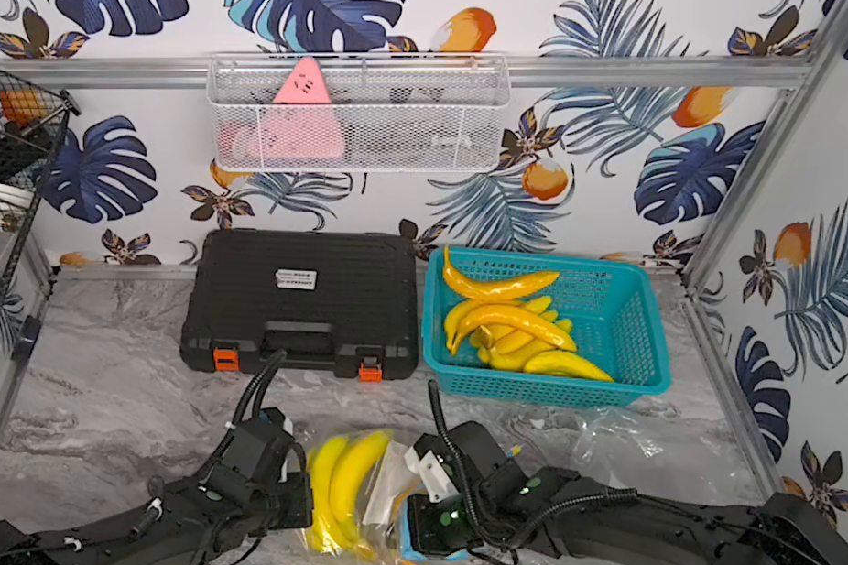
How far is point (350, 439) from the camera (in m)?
0.950
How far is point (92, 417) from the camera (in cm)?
105.2
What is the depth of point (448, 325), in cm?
113.1
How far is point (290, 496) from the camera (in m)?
0.818
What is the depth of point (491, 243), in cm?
124.2
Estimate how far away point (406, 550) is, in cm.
78.1
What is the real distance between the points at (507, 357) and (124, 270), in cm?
71.9
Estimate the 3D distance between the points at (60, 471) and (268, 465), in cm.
42.0
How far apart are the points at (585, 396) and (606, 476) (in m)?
0.160
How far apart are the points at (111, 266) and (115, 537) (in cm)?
84.0
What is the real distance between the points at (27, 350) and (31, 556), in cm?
72.0
